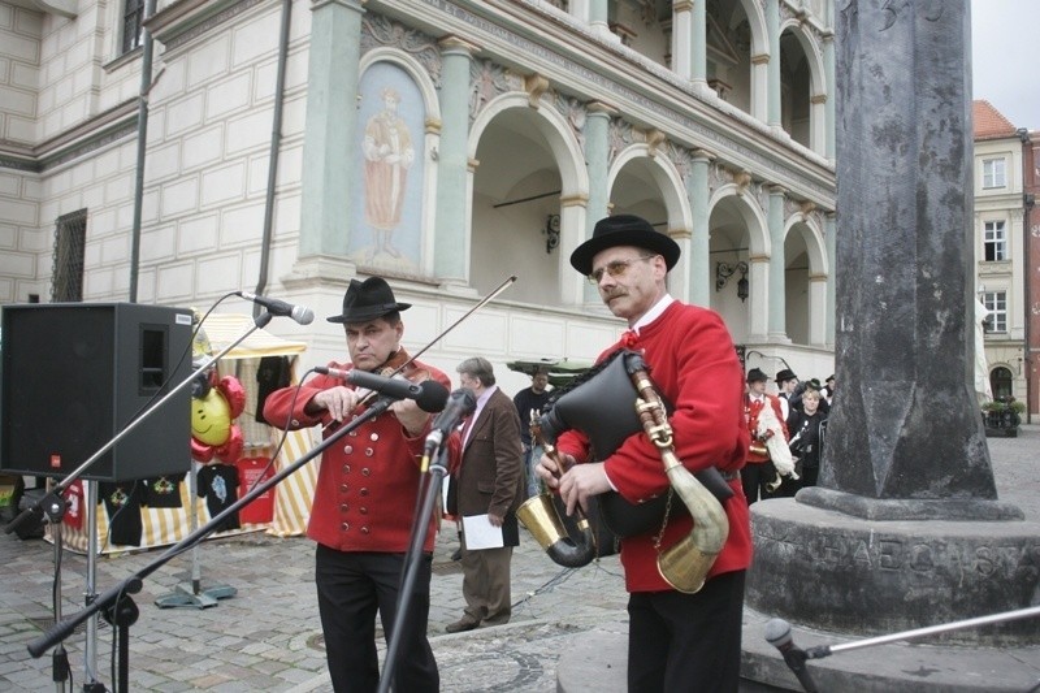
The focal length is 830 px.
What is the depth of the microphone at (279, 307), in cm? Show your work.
Edges: (234, 293), (313, 313)
True span across the view ≈ 34.7 cm
Span in pixels = sqrt((313 - 234)^2 + (313 - 293)^2) = 81 px
Distance from the camera = focal length * true span / span in pixels = 830 * 34.7 / 81 = 355.6 cm
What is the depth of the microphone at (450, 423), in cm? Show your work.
Edges: (474, 396), (424, 449)
True span across the view ≈ 20.2 cm
Span in pixels = sqrt((474 - 424)^2 + (449 - 396)^2) = 73 px
Distance from the camera = focal length * true span / span in pixels = 830 * 20.2 / 73 = 229.7 cm
